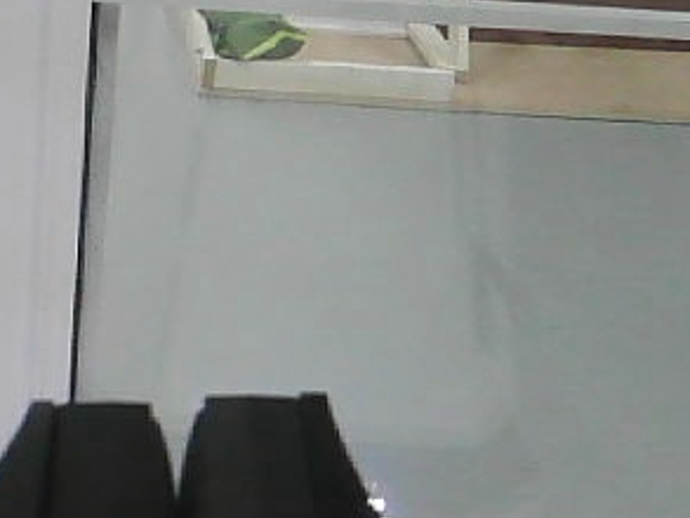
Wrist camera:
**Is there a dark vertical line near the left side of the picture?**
Yes, there is.

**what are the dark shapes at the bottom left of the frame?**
The gripper's fingers

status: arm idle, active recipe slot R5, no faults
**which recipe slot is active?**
R5

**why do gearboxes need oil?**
Oil cuts friction and wear between the gear teeth and helps carry heat away.

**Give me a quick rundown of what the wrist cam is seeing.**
Mostly a plain pale grey surface, with a light wooden tray-like frame at the top holding something green with a yellow-green stripe. Two dark gripper fingers show at the bottom left, and a white vertical panel with a dark gap beside it runs down the left side. The image is a bit soft.

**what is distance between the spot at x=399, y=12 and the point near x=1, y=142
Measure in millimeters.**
~187 mm.

